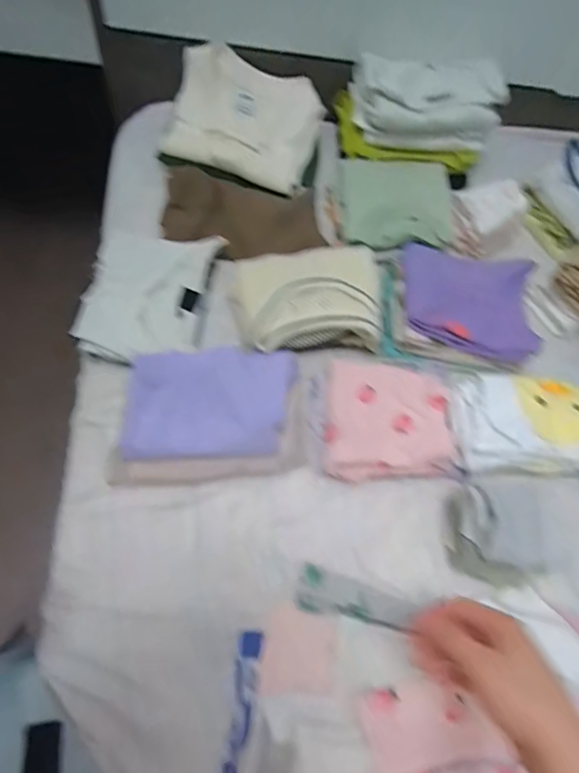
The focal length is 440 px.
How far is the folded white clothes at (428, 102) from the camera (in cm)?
74.4
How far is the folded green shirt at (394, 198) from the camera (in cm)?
75.0
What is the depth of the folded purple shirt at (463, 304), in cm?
66.5
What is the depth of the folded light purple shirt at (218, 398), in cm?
58.6
